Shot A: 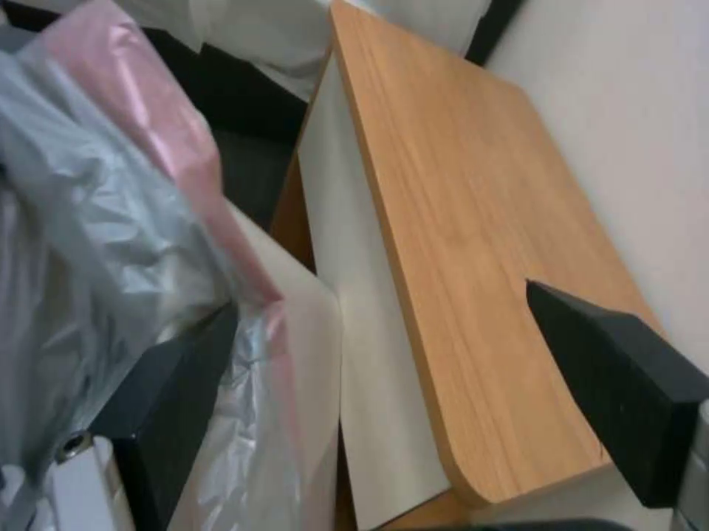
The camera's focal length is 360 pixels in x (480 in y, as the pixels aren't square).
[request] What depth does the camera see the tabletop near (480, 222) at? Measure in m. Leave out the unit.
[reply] 0.322
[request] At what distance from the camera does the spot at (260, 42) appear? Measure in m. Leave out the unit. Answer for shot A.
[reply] 0.456
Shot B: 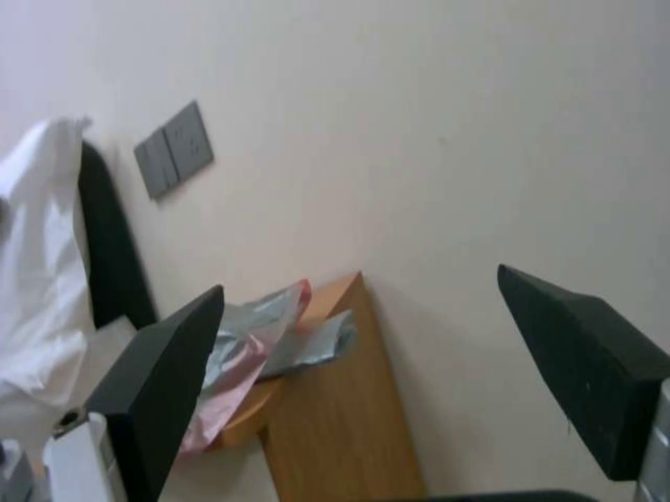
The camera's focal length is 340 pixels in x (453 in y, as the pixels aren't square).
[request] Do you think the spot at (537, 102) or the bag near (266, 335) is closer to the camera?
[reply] bag near (266, 335)
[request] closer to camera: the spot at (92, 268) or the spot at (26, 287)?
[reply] spot at (26, 287)
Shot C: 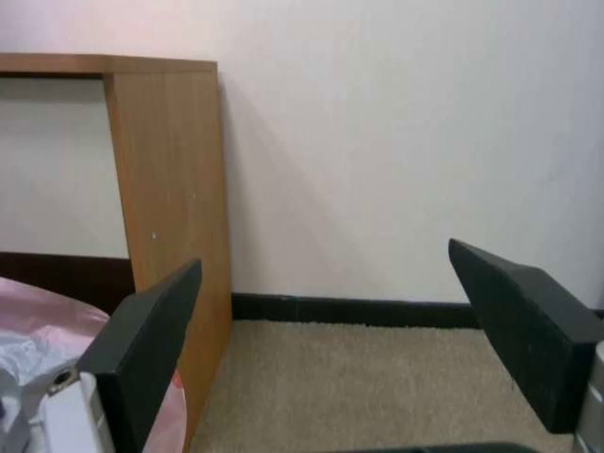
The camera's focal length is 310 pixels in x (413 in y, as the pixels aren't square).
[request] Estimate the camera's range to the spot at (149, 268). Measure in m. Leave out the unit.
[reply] 0.371
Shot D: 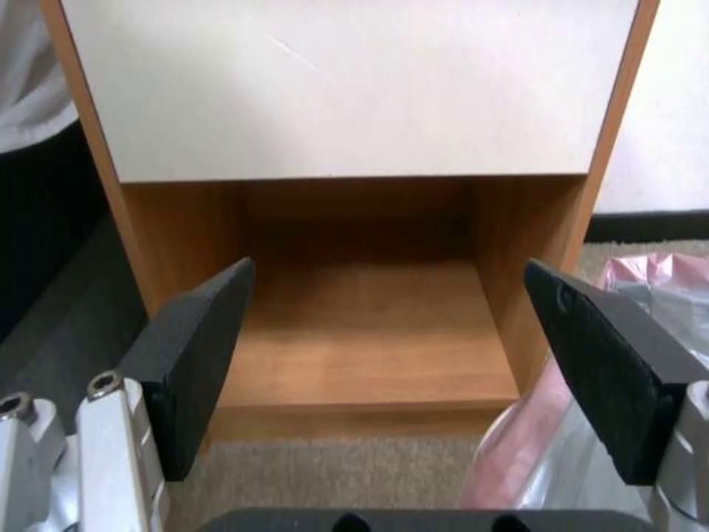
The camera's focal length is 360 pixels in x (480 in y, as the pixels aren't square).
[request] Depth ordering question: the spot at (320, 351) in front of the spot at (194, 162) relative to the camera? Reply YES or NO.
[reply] NO
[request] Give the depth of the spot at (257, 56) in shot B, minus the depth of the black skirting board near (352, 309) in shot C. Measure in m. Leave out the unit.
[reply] -0.177
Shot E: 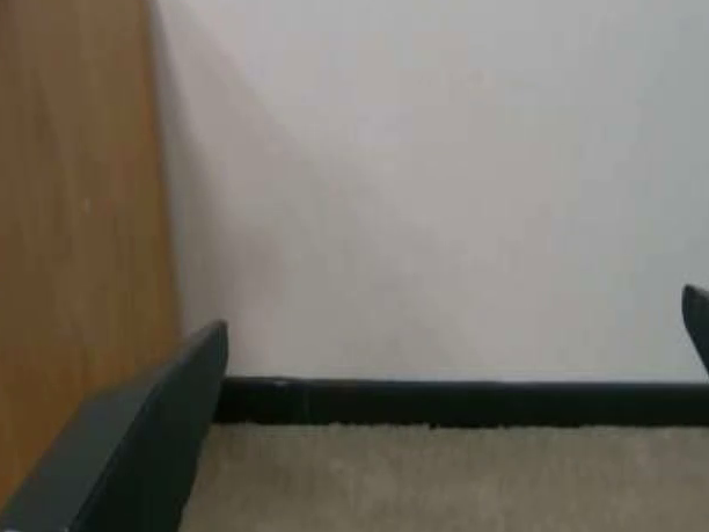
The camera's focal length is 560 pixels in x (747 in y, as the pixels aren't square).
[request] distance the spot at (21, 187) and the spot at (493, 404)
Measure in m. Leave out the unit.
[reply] 0.579
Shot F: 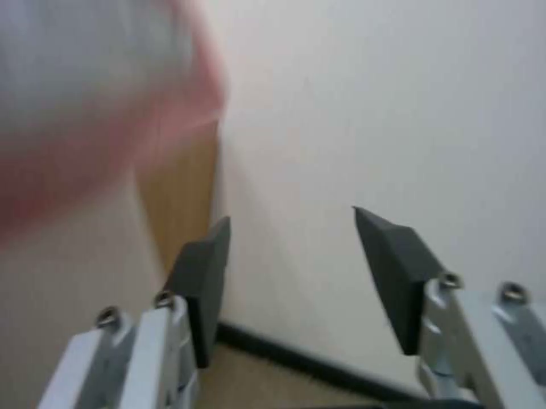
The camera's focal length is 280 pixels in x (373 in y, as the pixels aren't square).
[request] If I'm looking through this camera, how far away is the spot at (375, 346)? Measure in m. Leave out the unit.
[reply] 0.687
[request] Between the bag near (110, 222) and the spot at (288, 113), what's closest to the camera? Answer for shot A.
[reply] bag near (110, 222)
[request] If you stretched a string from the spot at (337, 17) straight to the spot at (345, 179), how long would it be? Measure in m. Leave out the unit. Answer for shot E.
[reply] 0.141
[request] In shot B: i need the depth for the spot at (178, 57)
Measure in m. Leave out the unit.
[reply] 0.617
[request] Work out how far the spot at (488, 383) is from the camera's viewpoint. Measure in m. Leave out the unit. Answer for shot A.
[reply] 0.239
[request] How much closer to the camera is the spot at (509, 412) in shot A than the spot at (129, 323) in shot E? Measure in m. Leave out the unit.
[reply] 0.376
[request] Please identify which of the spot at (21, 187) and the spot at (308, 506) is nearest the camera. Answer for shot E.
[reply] spot at (21, 187)
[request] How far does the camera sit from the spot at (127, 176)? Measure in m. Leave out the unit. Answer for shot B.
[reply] 0.705
